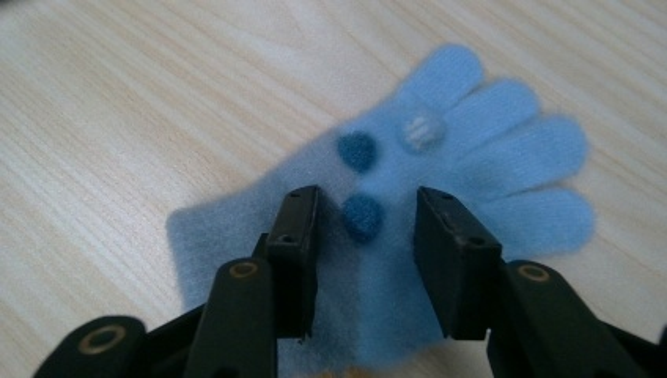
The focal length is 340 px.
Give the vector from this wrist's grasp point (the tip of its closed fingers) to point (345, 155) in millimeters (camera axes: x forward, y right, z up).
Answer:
(2, -5, 20)

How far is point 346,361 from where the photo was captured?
4.20 inches

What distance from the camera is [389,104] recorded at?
11.5cm

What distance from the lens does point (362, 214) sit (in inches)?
4.40

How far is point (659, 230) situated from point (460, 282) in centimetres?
8.5

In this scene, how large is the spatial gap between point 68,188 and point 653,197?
7.63 inches

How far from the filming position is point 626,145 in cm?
11.0

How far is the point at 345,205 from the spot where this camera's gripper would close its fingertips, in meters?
0.006

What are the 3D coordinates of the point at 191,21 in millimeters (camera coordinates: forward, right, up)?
(123, -51, 61)

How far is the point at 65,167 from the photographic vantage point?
0.387ft

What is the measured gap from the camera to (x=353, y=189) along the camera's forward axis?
0.113 m

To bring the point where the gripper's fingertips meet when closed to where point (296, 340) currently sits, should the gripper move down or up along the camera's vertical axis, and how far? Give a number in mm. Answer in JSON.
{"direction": "down", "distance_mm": 40}

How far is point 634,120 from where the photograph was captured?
11.1 centimetres

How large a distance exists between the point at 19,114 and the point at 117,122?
0.036 meters

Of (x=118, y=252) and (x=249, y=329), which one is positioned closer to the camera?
(x=249, y=329)

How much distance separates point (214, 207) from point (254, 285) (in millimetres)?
57

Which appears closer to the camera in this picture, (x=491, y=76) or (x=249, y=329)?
(x=249, y=329)

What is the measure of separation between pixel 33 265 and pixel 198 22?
101 millimetres

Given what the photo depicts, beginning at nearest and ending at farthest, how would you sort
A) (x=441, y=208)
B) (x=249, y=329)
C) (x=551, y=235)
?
1. (x=249, y=329)
2. (x=441, y=208)
3. (x=551, y=235)

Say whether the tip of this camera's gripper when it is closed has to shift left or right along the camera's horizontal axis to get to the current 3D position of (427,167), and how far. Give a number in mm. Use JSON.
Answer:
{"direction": "right", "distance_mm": 23}

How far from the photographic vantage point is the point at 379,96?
116 millimetres

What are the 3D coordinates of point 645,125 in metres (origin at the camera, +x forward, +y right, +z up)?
(0.111, 0.102, 0.021)

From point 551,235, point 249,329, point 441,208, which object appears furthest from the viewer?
point 551,235

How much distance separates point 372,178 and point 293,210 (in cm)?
3.8

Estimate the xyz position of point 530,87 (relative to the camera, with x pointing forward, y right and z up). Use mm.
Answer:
(114, 67, 34)

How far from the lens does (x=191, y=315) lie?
6.6 centimetres
